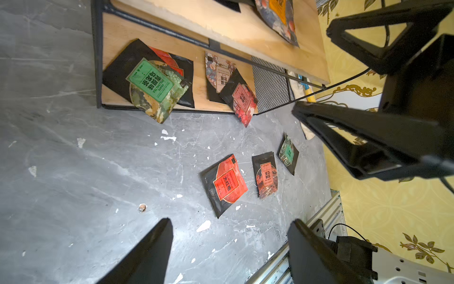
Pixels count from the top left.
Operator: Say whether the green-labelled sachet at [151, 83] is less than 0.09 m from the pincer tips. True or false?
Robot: False.
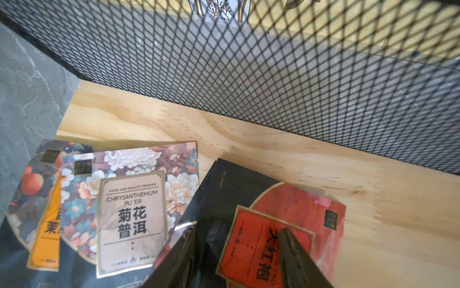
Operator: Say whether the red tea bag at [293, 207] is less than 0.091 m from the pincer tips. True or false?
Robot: True.
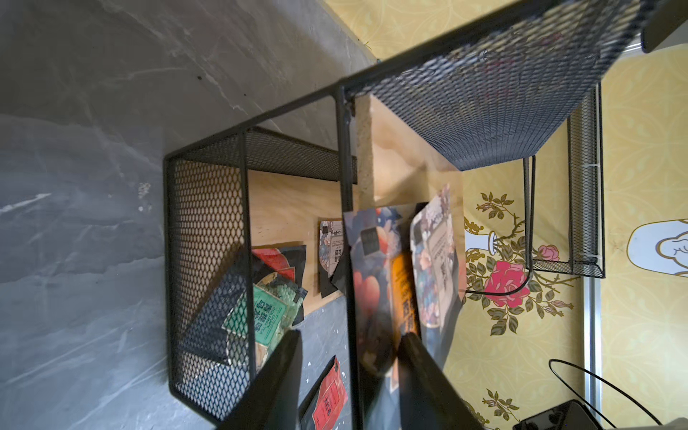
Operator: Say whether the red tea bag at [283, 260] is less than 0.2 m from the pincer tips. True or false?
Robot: True.
